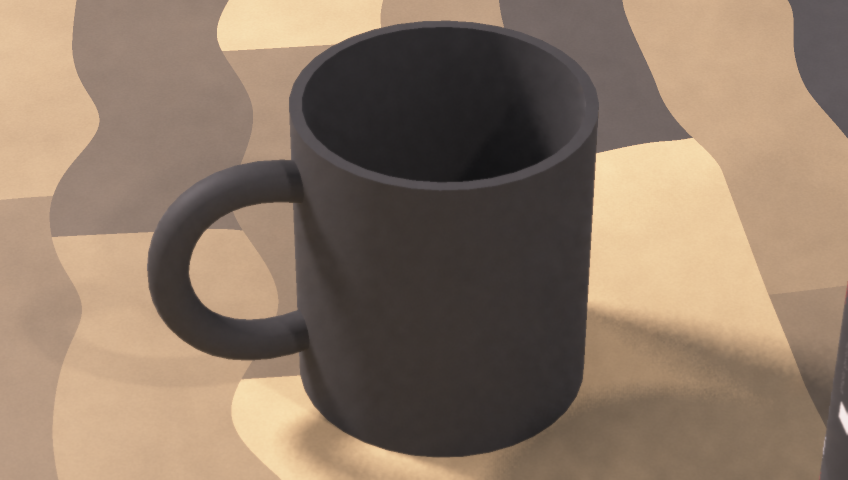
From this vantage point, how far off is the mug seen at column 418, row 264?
Its depth is about 19.9 in.
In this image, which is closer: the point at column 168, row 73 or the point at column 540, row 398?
The point at column 540, row 398 is nearer the lens.
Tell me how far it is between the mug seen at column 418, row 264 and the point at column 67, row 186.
approx 6.3 in
